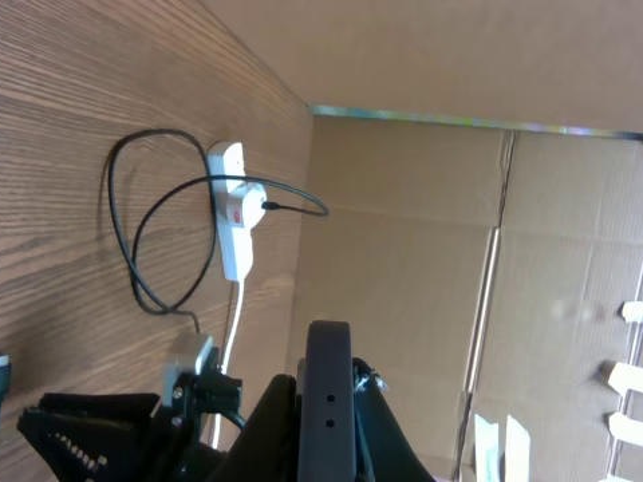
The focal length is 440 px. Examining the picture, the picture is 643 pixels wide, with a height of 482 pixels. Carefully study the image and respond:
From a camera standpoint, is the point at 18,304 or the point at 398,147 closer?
the point at 18,304

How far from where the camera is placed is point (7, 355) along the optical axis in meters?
0.297

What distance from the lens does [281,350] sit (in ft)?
3.418

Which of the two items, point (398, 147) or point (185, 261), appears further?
point (398, 147)

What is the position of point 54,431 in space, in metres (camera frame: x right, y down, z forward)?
(-0.177, 0.126, 0.277)

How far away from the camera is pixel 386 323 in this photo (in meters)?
1.050

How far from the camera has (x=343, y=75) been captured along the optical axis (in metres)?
0.727

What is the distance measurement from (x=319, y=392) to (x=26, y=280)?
0.310 meters

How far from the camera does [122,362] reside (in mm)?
430

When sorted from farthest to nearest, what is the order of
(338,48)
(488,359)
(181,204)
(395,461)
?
(488,359) > (338,48) > (181,204) > (395,461)

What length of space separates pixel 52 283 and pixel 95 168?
0.101 meters

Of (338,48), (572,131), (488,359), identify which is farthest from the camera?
(488,359)

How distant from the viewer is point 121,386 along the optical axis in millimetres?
433

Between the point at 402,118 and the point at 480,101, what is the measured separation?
234mm

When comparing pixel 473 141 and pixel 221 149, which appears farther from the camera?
pixel 473 141

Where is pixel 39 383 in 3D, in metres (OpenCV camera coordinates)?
(-0.221, 0.112, 0.328)

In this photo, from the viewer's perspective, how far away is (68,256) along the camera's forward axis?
34.1cm

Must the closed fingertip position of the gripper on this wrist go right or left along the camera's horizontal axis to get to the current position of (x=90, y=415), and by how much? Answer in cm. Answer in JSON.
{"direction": "left", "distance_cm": 15.4}

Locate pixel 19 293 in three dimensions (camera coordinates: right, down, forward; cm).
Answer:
(-21.7, 3.8, 30.0)

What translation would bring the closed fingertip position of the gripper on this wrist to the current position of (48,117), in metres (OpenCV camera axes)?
(-0.193, -0.124, 0.211)

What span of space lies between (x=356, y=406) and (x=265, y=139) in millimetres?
713

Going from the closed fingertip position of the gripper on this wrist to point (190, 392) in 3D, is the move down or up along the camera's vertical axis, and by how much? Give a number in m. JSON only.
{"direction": "down", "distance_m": 0.061}

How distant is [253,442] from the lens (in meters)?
0.065

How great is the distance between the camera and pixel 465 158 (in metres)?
0.980

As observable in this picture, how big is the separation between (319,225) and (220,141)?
51.0cm

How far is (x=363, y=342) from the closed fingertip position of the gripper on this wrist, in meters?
0.999

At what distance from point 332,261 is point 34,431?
32.35 inches
